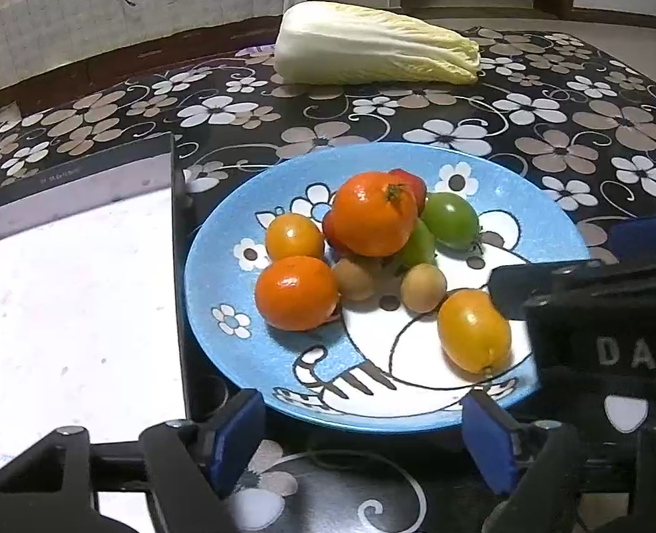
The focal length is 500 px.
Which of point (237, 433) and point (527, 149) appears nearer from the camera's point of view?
point (237, 433)

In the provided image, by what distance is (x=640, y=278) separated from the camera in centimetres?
8.9

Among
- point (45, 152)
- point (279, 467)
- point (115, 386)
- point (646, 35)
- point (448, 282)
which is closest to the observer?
point (279, 467)

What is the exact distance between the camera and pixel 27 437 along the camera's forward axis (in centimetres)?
21.1

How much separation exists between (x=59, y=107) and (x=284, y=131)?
0.334 meters

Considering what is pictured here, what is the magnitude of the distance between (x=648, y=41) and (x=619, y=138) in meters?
2.604

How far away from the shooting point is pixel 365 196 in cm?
23.2

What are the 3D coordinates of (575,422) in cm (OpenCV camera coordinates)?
(11.1, 7.0, 19.8)

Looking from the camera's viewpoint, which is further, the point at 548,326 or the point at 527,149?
the point at 527,149

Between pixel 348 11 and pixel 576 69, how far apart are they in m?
0.289

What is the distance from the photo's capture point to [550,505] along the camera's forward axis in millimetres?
62

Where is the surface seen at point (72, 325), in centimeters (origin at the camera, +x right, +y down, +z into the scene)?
(-15.1, 3.3, 26.6)

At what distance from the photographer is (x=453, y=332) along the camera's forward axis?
0.212 meters

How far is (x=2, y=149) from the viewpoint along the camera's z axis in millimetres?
474

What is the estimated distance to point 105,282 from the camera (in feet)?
0.952

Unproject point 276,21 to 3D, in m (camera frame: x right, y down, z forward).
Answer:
(-0.202, -0.904, 1.681)

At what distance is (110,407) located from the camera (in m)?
0.224

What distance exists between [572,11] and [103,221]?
2.834 metres

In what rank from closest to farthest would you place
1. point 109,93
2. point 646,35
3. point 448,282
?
point 448,282, point 109,93, point 646,35

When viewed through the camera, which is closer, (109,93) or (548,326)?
(548,326)

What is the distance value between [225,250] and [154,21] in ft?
5.433

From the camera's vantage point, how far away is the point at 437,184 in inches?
12.32

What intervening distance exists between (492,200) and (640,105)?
315 mm
